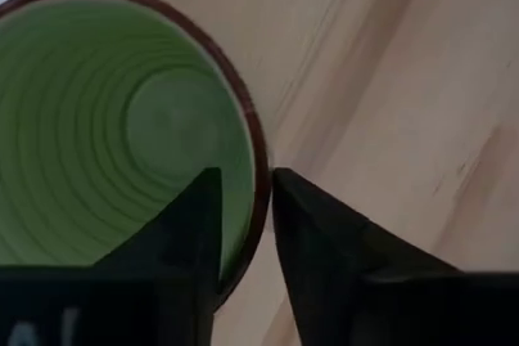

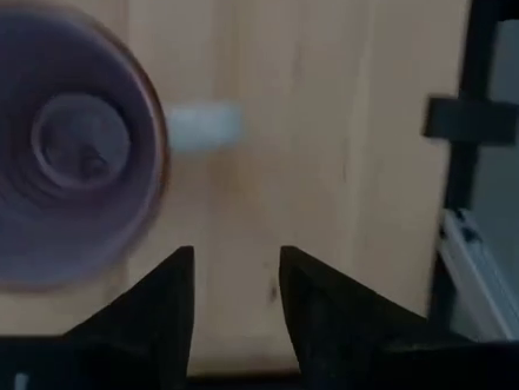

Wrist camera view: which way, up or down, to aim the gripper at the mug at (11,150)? up
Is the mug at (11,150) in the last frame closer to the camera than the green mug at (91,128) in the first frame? nope
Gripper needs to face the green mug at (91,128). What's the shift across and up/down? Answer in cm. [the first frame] left: 5.3 centimeters / up: 0.3 centimeters
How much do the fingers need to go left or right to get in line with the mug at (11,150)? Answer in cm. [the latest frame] left: 10.1 centimeters
